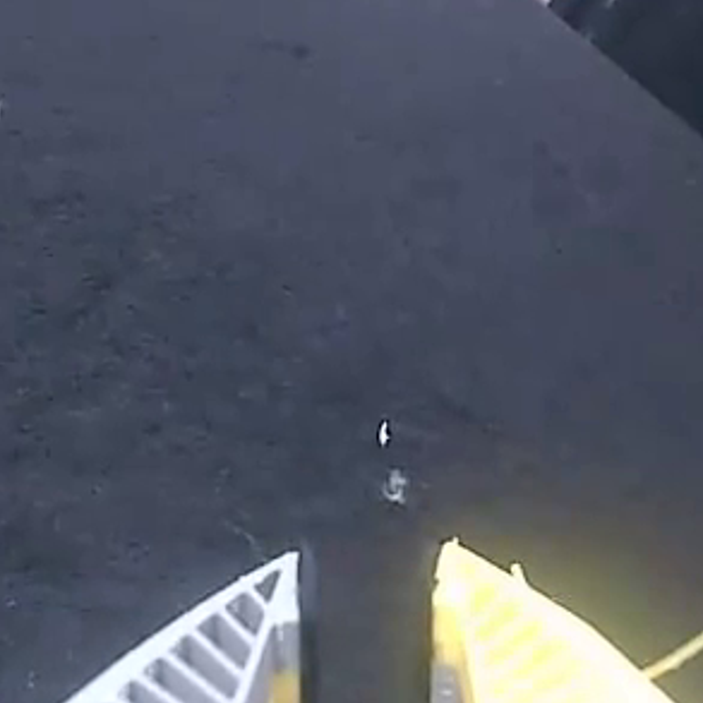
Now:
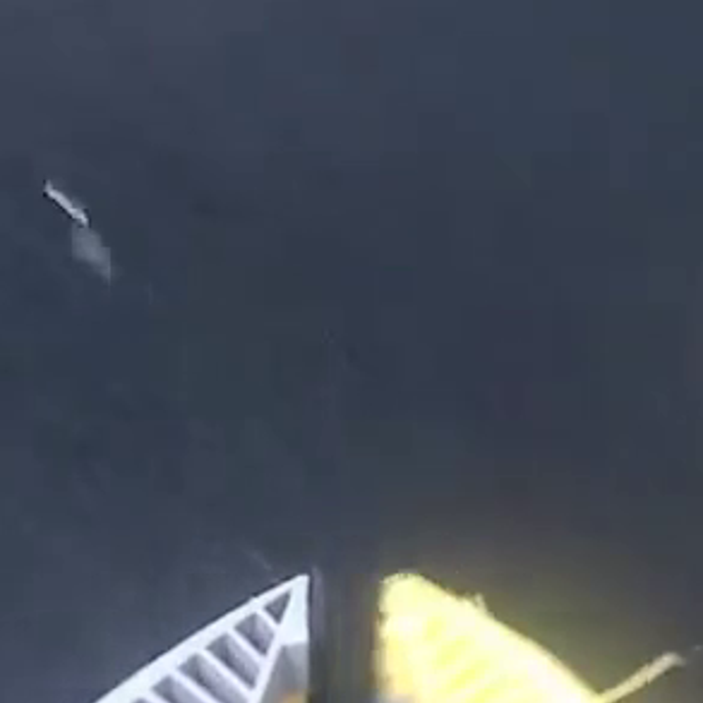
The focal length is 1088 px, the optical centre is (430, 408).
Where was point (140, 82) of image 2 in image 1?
[447, 348]
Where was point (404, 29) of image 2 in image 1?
[667, 373]
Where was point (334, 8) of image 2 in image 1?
[614, 335]
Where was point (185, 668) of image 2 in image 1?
on the gripper
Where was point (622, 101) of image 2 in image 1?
out of view
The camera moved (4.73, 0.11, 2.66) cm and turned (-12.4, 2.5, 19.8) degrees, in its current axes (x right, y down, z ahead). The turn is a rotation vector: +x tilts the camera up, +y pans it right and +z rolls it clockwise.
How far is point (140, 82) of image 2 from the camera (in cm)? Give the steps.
Match in image 1: (447, 348)
Lens distortion: small
With the camera's turn undone = (447, 348) rotated by (12.4, -2.5, -19.8) degrees = (336, 116)
Disparity in x = 336 - 140 = 196 px
Pixels from centre = 336 - 430 = -94 px
Depth = (focal length * move right - pixels from centre * move ahead) / disparity = (1088 * 4.73 - (-94) * 2.66) / 196 = (5146.24 - (-250.04)) / 196 = 5396.28 / 196 = 27.5 cm
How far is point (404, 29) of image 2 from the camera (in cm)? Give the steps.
Match in image 1: (667, 373)
Lens distortion: small
With the camera's turn undone = (667, 373) rotated by (12.4, -2.5, -19.8) degrees = (559, 64)
Disparity in x = 559 - 404 = 155 px
Pixels from centre = 559 - 430 = 129 px
Depth = (focal length * move right - pixels from centre * move ahead) / disparity = (1088 * 4.73 - 129 * 2.66) / 155 = (5146.24 - 343.14) / 155 = 4803.1 / 155 = 31.0 cm
